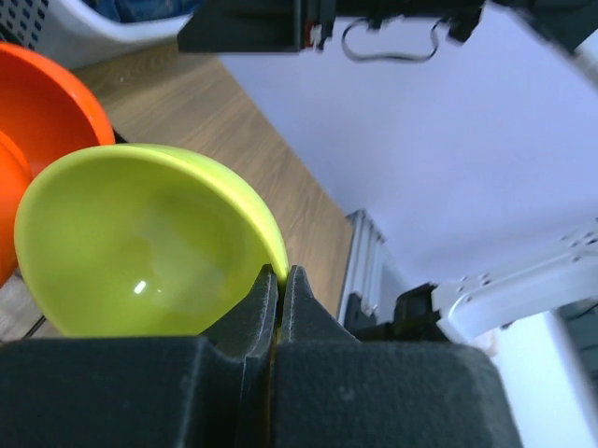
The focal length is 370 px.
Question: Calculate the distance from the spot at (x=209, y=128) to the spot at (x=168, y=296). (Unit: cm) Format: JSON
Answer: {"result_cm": 35.5}

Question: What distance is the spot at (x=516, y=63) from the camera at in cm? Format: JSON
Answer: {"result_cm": 53.1}

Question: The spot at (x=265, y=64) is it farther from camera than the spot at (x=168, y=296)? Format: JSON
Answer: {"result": true}

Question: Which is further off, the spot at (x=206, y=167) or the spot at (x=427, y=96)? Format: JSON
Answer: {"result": "spot at (x=427, y=96)"}

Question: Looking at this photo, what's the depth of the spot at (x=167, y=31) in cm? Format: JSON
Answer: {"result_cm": 32.1}

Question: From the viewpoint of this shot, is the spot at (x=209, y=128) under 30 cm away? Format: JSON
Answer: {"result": false}

